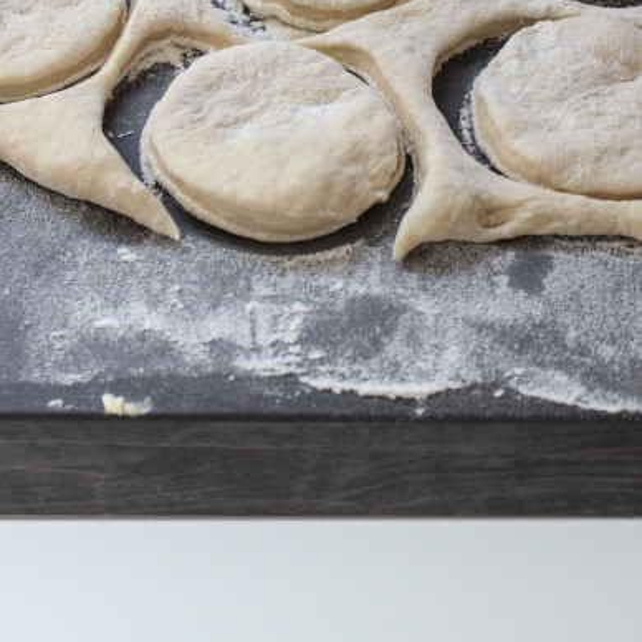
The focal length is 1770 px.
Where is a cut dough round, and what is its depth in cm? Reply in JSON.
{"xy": [275, 141], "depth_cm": 59.3}
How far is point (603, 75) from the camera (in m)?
0.615
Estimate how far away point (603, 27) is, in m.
0.627
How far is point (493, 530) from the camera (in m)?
0.576
